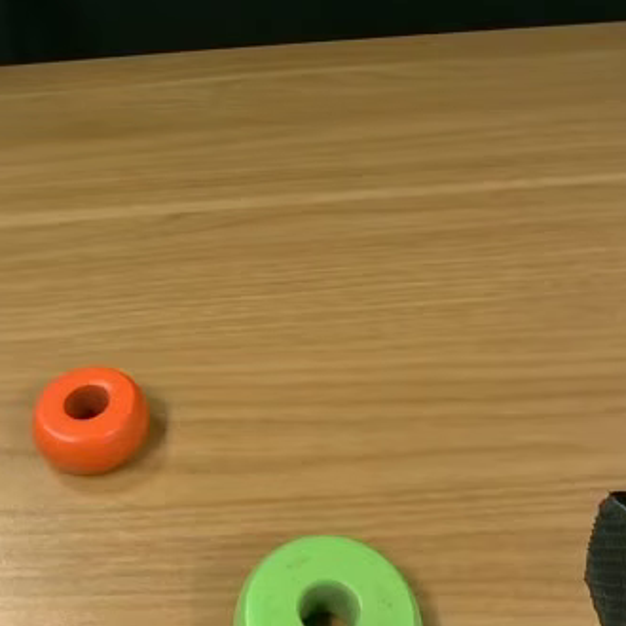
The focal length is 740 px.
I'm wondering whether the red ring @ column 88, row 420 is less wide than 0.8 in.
Nope.

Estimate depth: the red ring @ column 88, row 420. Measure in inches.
11

